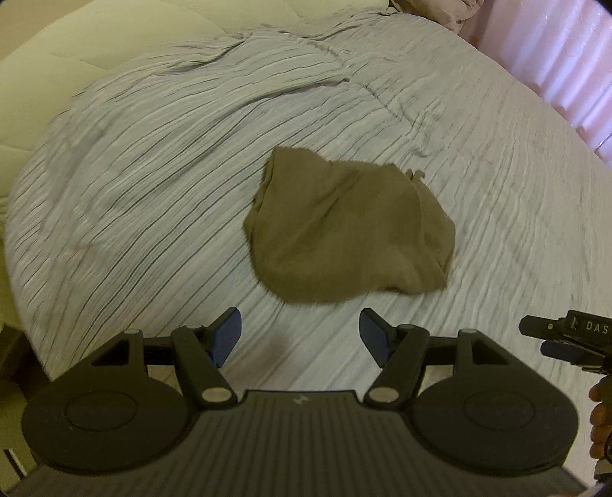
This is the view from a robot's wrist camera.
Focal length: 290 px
[request] distance camera the surface at <384, 8>
A) 26.5in B) 46.3in C) 15.1in
[reply] A
[request] What distance is the surface at <498, 157> from the camera at?
A) 18.5in B) 1.9in C) 8.6in D) 4.0in
[reply] A
[request] Give me the depth of the surface at <373, 97>.
A) 17.4in B) 25.9in C) 56.9in D) 38.4in
[reply] A
[request] Answer this for the image: the surface at <113, 309> closer to the camera than the surface at <350, 281>?
A) No B) Yes
[reply] B
[request] The surface at <211, 296> closer than 4.6in to the lens?
A) Yes B) No
[reply] B
[request] What's the z-distance of the surface at <456, 227> from the camera?
A) 15.2in B) 8.0in
[reply] A
